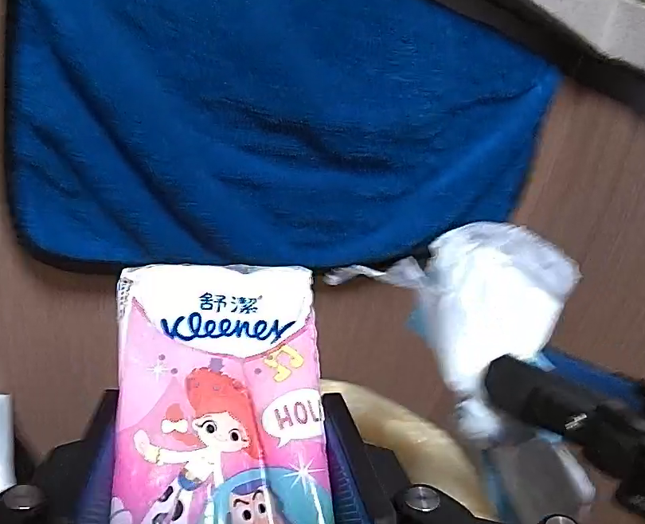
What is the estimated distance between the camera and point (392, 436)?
0.313 m

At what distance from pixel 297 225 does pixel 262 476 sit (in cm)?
19.3

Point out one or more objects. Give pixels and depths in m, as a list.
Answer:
- pink tissue pack (221,478): 0.090 m

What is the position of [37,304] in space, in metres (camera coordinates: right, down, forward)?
(-0.148, 0.022, 0.225)

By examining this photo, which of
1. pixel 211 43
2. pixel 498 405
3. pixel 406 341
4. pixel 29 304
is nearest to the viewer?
pixel 498 405

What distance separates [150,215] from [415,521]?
7.47 inches

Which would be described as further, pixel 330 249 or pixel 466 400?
pixel 330 249

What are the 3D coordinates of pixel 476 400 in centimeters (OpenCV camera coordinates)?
(5.6, 4.8, 16.4)

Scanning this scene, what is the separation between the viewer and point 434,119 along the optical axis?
285mm

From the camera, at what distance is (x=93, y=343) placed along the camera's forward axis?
255mm

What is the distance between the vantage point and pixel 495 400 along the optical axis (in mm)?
159

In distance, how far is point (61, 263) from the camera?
21.2cm

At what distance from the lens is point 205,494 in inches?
3.41

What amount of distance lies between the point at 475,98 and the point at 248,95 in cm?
15.7

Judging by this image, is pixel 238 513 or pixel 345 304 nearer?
pixel 238 513

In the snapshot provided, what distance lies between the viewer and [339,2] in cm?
21.7

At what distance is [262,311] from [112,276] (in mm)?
155

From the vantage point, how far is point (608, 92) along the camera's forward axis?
13.58 inches
